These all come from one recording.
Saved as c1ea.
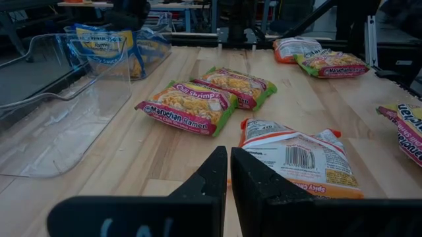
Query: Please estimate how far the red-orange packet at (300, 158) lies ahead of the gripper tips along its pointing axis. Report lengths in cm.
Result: 10.5
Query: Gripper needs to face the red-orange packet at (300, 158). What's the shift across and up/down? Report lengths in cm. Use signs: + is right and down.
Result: 8.4, 6.1
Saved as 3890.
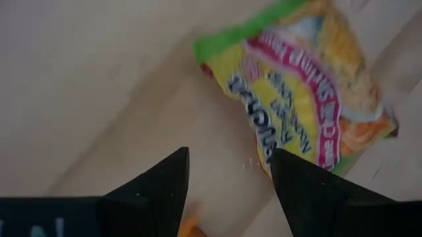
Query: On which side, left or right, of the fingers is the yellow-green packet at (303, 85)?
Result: right
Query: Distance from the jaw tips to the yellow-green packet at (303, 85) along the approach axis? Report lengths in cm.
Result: 3.9
